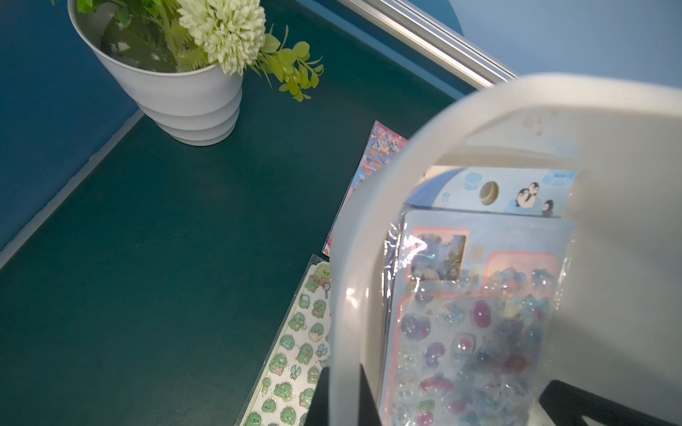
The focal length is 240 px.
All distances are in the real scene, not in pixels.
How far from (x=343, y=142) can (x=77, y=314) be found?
0.339 metres

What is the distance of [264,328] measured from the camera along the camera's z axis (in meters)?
0.256

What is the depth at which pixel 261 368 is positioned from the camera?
0.244m

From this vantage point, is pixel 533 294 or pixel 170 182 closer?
pixel 533 294

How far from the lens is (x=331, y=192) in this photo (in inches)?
12.88

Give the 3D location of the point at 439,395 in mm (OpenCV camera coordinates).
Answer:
(50, 87, 119)

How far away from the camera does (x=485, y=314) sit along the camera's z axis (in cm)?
12.1

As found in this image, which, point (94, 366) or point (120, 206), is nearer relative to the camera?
point (94, 366)

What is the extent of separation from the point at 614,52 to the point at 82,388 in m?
0.690

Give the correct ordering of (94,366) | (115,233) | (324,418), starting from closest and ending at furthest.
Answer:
(324,418), (94,366), (115,233)

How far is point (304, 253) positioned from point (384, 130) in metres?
0.215

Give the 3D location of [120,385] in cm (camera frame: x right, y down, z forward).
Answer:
(-20.1, 14.8, 21.4)

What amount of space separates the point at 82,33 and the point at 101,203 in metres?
0.149

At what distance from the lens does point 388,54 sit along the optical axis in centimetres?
43.7

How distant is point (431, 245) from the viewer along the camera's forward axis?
110mm

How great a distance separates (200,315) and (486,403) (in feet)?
0.831

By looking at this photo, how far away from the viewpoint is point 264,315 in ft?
0.853

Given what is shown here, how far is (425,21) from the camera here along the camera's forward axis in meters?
0.368

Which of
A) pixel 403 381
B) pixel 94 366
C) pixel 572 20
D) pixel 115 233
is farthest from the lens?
pixel 572 20

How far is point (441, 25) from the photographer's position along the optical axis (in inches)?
14.68

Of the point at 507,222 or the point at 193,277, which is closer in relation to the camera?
the point at 507,222

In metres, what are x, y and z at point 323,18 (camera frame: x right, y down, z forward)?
(-0.030, -0.304, 0.429)

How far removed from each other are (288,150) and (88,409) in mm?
310
